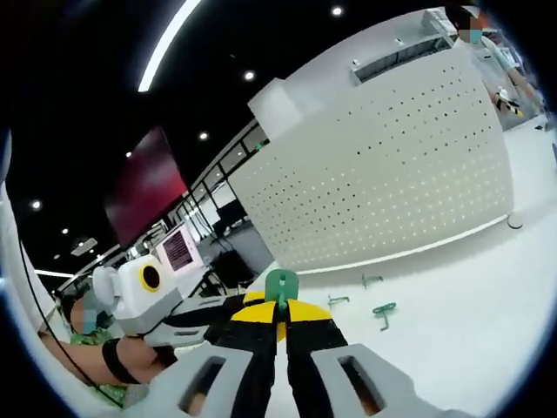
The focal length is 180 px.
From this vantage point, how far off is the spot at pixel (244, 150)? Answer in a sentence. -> The camera depth at the spot at pixel (244, 150) is 4.003 metres.
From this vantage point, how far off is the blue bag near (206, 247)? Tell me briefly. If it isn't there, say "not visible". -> not visible
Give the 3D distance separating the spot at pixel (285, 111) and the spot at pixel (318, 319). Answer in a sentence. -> The estimated distance from the spot at pixel (318, 319) to the spot at pixel (285, 111) is 2.889 metres.
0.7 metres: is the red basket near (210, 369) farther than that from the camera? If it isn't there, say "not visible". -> not visible
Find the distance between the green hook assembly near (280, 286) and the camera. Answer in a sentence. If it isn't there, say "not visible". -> The depth of the green hook assembly near (280, 286) is 0.128 metres.
